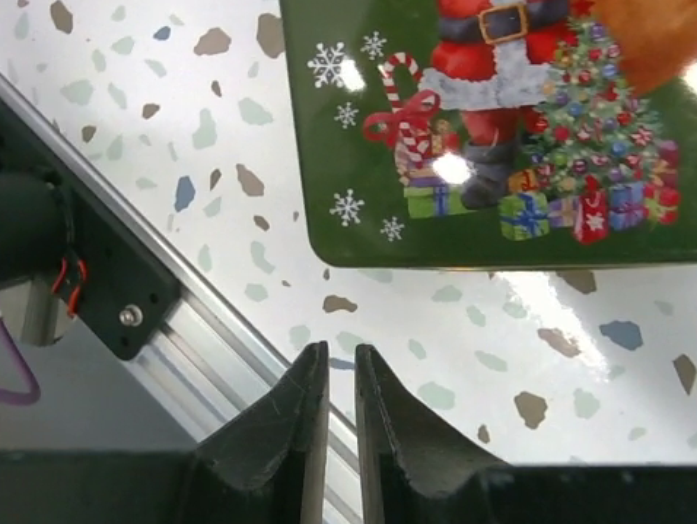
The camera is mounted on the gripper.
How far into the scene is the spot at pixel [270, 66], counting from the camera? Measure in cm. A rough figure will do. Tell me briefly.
Approximately 29 cm.
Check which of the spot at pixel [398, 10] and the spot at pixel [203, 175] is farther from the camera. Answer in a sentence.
The spot at pixel [203, 175] sits farther back.
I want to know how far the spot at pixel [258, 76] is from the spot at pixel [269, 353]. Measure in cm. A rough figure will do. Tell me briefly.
About 15 cm.
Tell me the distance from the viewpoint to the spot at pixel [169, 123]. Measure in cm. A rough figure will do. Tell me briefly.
Roughly 32 cm from the viewpoint.
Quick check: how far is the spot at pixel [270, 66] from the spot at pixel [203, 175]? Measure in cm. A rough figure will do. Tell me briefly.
Straight line: 7 cm.
